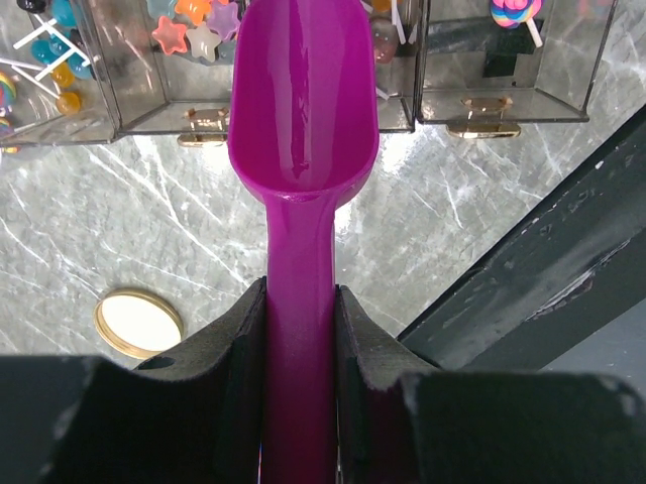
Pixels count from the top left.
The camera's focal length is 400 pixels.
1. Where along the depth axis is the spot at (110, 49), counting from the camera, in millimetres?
217 millimetres or so.
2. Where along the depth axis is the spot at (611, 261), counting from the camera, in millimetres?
291 millimetres or so.
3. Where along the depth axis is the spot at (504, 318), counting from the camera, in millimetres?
331 millimetres or so.
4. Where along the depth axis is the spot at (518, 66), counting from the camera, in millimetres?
232 millimetres or so.
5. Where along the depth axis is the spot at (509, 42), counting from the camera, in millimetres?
224 millimetres or so.
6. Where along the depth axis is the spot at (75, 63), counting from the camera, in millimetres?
246 millimetres or so.
